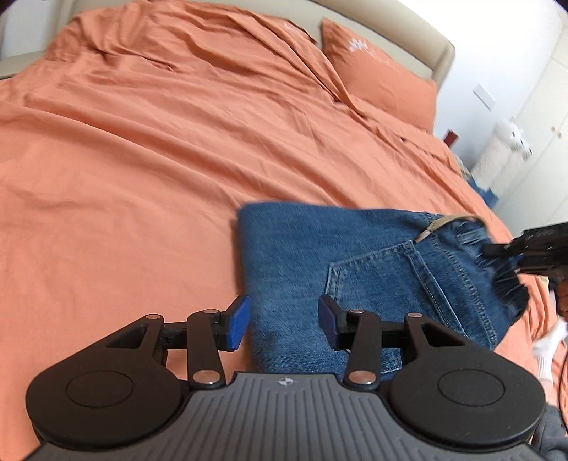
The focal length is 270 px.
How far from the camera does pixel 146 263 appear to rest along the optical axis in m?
0.196

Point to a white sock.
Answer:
(547, 350)

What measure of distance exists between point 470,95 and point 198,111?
186.1 centimetres

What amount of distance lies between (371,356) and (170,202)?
9.32 inches

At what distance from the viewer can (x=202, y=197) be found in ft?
0.886

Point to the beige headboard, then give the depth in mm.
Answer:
(419, 46), 969 mm

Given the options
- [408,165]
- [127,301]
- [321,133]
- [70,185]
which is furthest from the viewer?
[408,165]

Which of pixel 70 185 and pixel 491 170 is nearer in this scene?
pixel 70 185

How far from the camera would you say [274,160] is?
37.5 centimetres

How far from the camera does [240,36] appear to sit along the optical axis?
22.76 inches

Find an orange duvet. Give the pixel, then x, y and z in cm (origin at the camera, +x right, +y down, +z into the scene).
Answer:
(159, 159), at (-14.0, -8.6, 26.2)

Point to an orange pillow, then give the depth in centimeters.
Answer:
[376, 74], 84.7 centimeters

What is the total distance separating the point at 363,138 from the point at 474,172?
1.380 m

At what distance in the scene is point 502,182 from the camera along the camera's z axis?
1400 mm

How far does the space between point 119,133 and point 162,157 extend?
85 millimetres

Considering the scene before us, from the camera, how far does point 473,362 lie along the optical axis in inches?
2.20

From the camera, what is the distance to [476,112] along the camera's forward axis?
1427 millimetres

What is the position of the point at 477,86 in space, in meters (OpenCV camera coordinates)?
(1.342, -1.056, 1.257)

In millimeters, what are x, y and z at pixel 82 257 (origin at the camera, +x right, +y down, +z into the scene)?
(-167, 17, 169)

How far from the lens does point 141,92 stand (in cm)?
36.0

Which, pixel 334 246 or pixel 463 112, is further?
pixel 463 112
